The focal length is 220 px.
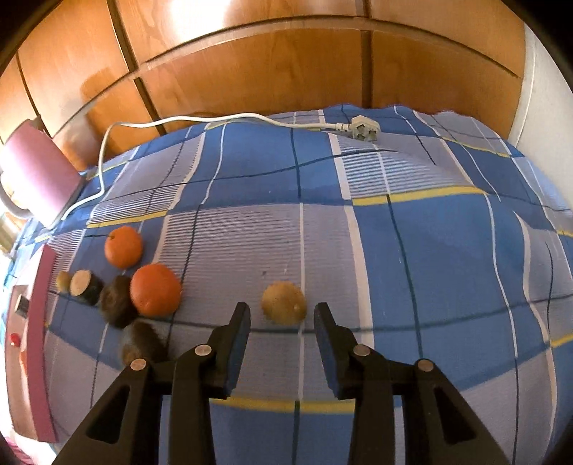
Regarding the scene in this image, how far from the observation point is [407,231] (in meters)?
0.151

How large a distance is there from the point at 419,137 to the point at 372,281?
0.228 metres

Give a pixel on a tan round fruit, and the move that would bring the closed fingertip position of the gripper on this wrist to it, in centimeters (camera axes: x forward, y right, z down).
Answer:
[284, 303], offset (-1.4, 0.0, -0.8)

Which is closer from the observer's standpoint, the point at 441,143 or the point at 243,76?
the point at 441,143

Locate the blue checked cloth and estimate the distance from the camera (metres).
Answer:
(412,250), 0.142 metres

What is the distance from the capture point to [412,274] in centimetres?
13.2

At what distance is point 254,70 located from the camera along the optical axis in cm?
25.2

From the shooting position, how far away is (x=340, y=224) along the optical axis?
0.163 m

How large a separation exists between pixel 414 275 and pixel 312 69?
31.6 cm

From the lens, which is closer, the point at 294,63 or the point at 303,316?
the point at 303,316

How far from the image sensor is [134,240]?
0.166 m

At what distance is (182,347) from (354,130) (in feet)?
0.874

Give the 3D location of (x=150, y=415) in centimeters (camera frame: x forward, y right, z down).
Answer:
(4.6, -4.3, 5.4)

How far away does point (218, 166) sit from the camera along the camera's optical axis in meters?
0.231

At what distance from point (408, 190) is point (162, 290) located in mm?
200

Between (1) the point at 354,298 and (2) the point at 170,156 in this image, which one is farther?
(2) the point at 170,156

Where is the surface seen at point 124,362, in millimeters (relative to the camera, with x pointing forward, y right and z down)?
(102, -103, 74)

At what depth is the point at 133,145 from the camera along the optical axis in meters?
0.349

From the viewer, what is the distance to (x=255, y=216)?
7.01 inches
